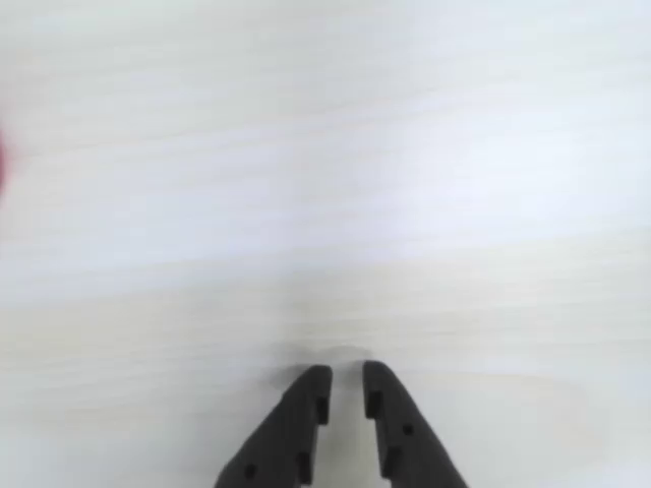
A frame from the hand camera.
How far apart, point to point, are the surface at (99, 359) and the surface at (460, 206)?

5.4 in

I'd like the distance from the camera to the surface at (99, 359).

5.1 in

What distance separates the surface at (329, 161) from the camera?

4.8 in

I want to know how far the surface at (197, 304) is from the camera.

4.9 in

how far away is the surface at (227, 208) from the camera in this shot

4.9 in

